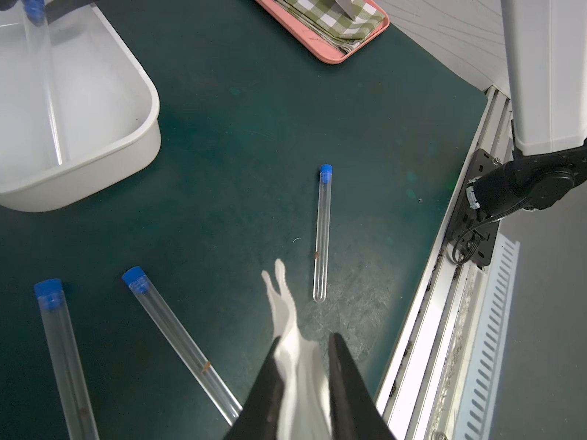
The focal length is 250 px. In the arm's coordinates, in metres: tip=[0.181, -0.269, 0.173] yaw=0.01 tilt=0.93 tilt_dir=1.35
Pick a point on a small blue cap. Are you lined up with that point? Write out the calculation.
Small blue cap: at (48, 289)
Where the gripper would land, going straight down: (308, 351)
Gap right in the picture: about -0.175 m
Gap up in the picture: about 0.038 m
Picture right, in the arm's axes = (cos(yaw), sin(yaw)) = (cos(0.01), sin(0.01)) = (1.000, 0.010)
Picture up, in the arm's axes = (-sin(yaw), cos(yaw)) = (-0.010, 1.000)
Move = gap right * picture right + gap up * picture up = -0.175 * (1.000, 0.010) + 0.038 * (-0.010, 1.000) = (-0.175, 0.036) m
Target = tip + move = (0.181, -0.269) + (-0.175, 0.036) = (0.006, -0.233) m
Distance to move = sqrt((-0.175)^2 + 0.036^2) = 0.179 m
Lined up (within 0.02 m)? 0.179 >= 0.02, so no
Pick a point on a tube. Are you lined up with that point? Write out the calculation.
Tube: at (78, 413)
Where the gripper would land, going straight down: (308, 351)
Gap right in the picture: about -0.132 m
Gap up in the picture: about -0.045 m
Picture right, in the arm's axes = (cos(yaw), sin(yaw)) = (cos(0.01), sin(0.01)) = (1.000, 0.010)
Picture up, in the arm's axes = (-sin(yaw), cos(yaw)) = (-0.010, 1.000)
Move = gap right * picture right + gap up * picture up = -0.132 * (1.000, 0.010) + (-0.045) * (-0.010, 1.000) = (-0.132, -0.046) m
Target = tip + move = (0.181, -0.269) + (-0.132, -0.046) = (0.049, -0.315) m
Distance to move = sqrt((-0.132)^2 + (-0.046)^2) = 0.140 m
Lined up (within 0.02 m)? 0.140 >= 0.02, so no
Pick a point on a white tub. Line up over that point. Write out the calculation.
White tub: at (110, 104)
Where the gripper would land, going straight down: (308, 351)
Gap right in the picture: about -0.186 m
Gap up in the picture: about 0.228 m
Picture right, in the arm's axes = (cos(yaw), sin(yaw)) = (cos(0.01), sin(0.01)) = (1.000, 0.010)
Picture up, in the arm's axes = (-sin(yaw), cos(yaw)) = (-0.010, 1.000)
Move = gap right * picture right + gap up * picture up = -0.186 * (1.000, 0.010) + 0.228 * (-0.010, 1.000) = (-0.188, 0.226) m
Target = tip + move = (0.181, -0.269) + (-0.188, 0.226) = (-0.007, -0.043) m
Distance to move = sqrt((-0.188)^2 + 0.226^2) = 0.294 m
Lined up to begin with (within 0.02 m)? 0.294 >= 0.02, so no
